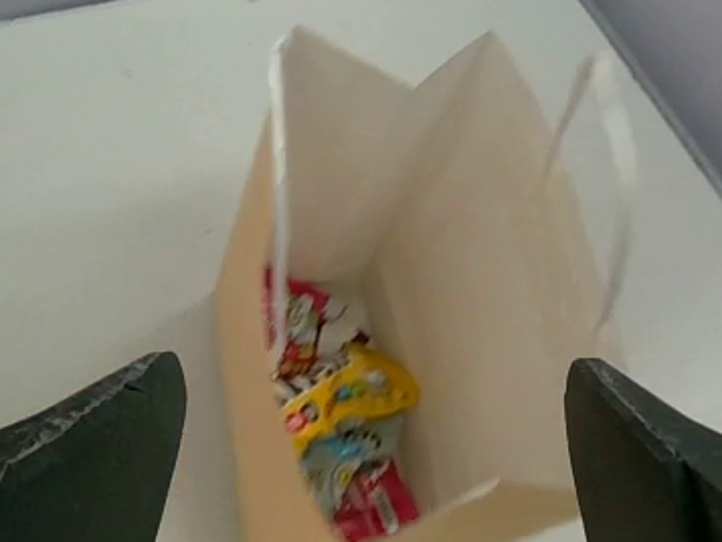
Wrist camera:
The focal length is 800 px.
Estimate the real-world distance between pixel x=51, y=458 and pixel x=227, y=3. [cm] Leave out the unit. 62.7
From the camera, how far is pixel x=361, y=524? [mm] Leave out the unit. 477
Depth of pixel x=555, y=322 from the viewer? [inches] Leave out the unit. 12.8
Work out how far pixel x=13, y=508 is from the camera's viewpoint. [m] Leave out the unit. 0.087
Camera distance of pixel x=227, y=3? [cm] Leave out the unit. 66.9
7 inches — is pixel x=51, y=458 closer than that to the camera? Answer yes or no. Yes.
